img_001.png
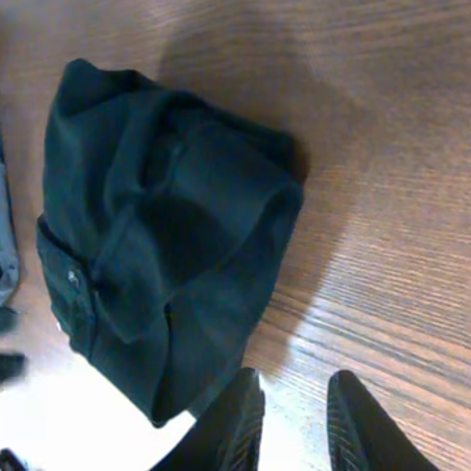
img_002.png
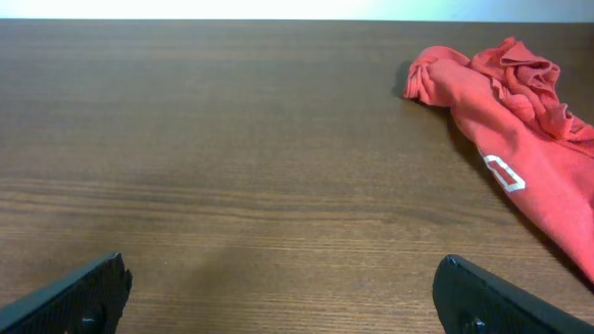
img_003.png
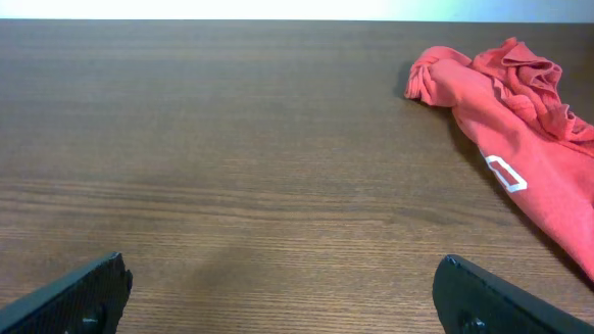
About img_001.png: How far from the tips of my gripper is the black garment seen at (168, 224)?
I estimate 17 cm.
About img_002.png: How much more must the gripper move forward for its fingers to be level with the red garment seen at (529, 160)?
About 18 cm, forward only.
